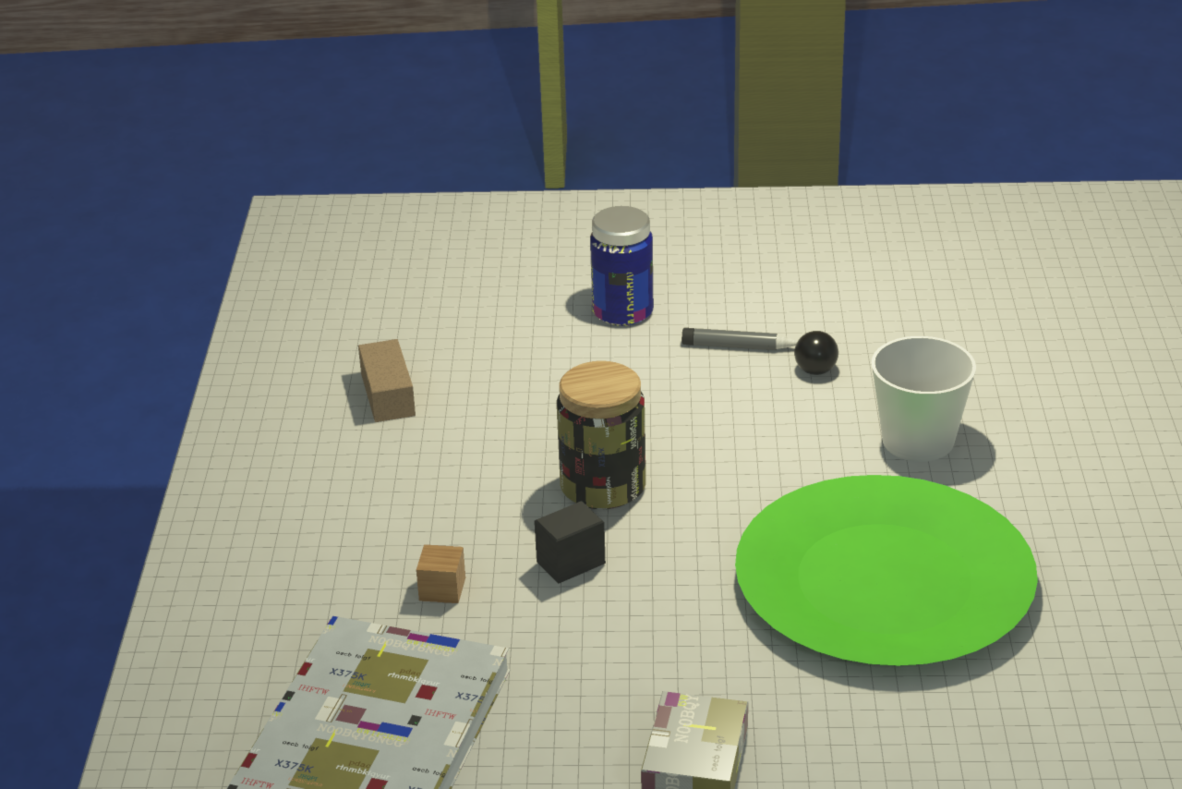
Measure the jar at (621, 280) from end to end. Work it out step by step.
Physical size ≈ 11.7 cm
Opposite edges: (620, 206), (623, 325)
Apparent size = √((623 − 620)² + (325 − 206)²) = 119 px
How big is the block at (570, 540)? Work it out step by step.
Physical size ≈ 6.2 cm
Opposite edges: (537, 555), (604, 527)
Apparent size = √((604 − 537)² + (555 − 527)²) = 73 px
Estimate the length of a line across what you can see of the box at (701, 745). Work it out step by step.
Physical size ≈ 6.9 cm
Opposite edges: (649, 739), (742, 750)
Apparent size = √((742 − 649)² + (750 − 739)²) = 94 px
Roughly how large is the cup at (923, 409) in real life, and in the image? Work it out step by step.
Physical size ≈ 11.4 cm
Opposite edges: (923, 336), (923, 461)
Apparent size = 461 − 336 = 125 px
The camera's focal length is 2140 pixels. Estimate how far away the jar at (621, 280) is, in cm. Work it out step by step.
Distance from the camera = focal length × physical size / apparent size = 2140 × 11.7 / 119 = 210.4 cm
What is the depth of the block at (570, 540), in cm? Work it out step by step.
Distance from the camera = focal length × physical size / apparent size = 2140 × 6.2 / 73 = 181.8 cm
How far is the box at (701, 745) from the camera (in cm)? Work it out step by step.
Distance from the camera = focal length × physical size / apparent size = 2140 × 6.9 / 94 = 157.1 cm
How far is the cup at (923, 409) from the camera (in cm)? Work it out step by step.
Distance from the camera = focal length × physical size / apparent size = 2140 × 11.4 / 125 = 195.2 cm
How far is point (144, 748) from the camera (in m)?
1.64
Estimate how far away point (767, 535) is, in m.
1.81
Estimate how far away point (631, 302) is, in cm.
208.9
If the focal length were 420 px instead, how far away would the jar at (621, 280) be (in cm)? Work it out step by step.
Distance from the camera = focal length × physical size / apparent size = 420 × 11.7 / 119 = 41.3 cm
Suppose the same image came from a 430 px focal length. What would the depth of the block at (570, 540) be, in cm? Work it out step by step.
Distance from the camera = focal length × physical size / apparent size = 430 × 6.2 / 73 = 36.5 cm
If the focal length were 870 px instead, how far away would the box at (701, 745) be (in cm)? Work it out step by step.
Distance from the camera = focal length × physical size / apparent size = 870 × 6.9 / 94 = 63.9 cm
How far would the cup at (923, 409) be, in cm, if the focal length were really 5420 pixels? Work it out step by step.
Distance from the camera = focal length × physical size / apparent size = 5420 × 11.4 / 125 = 494.3 cm
